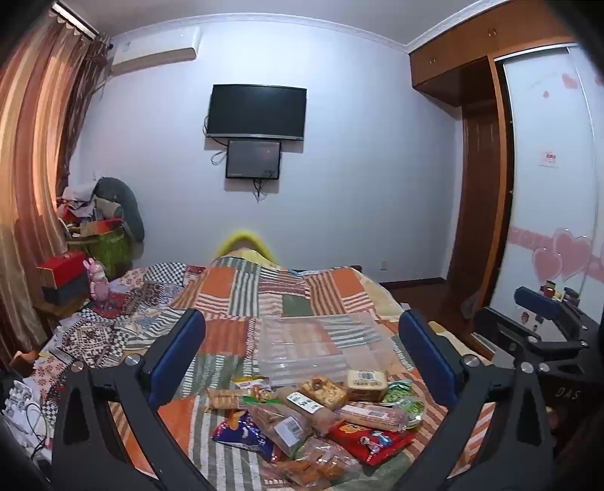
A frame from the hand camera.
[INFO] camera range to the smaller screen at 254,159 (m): 1.58
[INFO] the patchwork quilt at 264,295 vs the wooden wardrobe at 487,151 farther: wooden wardrobe
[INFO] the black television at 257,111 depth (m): 1.50
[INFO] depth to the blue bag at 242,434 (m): 0.23
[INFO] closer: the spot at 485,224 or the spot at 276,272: spot at 276,272
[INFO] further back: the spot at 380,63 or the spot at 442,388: spot at 380,63
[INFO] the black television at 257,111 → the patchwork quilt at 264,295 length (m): 1.36
